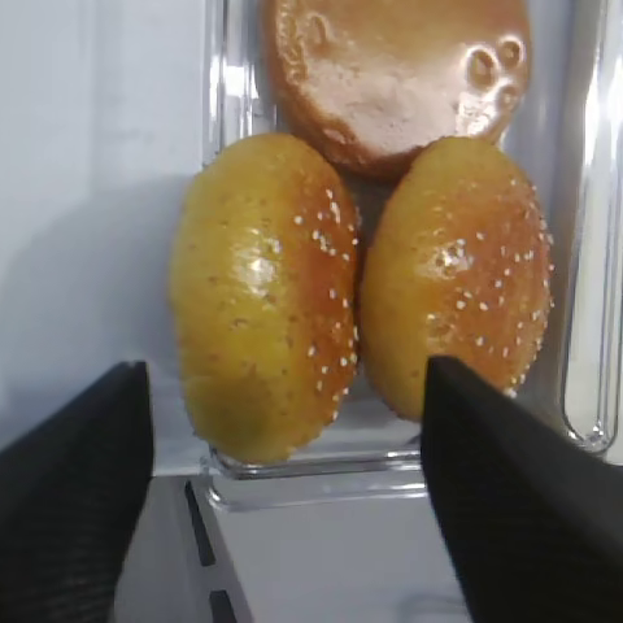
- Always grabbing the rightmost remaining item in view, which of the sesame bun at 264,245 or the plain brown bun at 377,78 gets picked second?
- the sesame bun
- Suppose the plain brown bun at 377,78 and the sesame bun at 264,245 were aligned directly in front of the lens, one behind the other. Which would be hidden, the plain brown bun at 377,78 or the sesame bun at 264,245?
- the plain brown bun
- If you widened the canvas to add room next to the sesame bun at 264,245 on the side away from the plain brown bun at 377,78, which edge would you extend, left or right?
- left
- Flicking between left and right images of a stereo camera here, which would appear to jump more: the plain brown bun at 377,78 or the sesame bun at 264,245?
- the sesame bun
